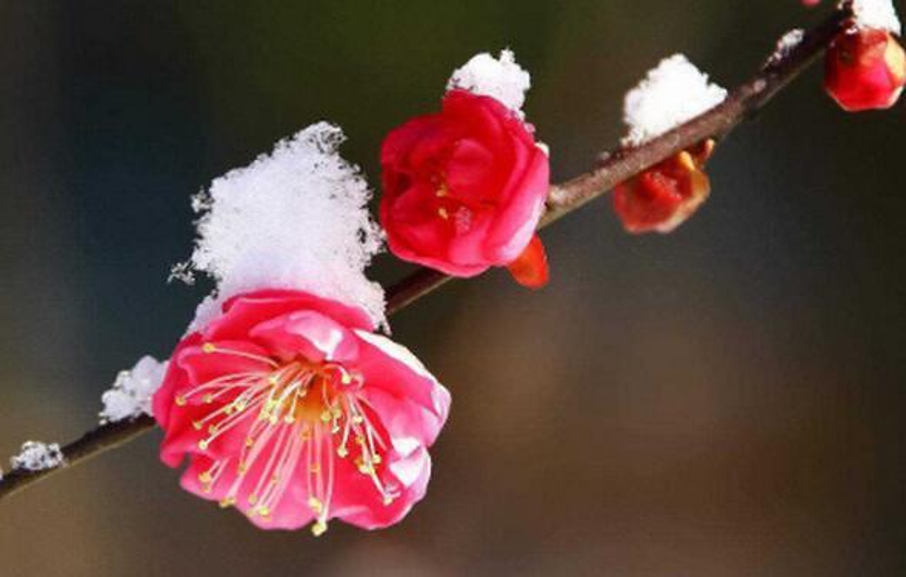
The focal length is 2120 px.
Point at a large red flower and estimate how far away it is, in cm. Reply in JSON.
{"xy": [299, 414], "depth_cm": 19.3}
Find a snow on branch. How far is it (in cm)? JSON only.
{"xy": [668, 99], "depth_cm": 18.7}
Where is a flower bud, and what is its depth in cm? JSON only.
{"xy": [665, 193], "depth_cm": 18.0}
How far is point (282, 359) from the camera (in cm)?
18.7
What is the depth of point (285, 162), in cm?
18.2
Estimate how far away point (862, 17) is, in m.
0.177
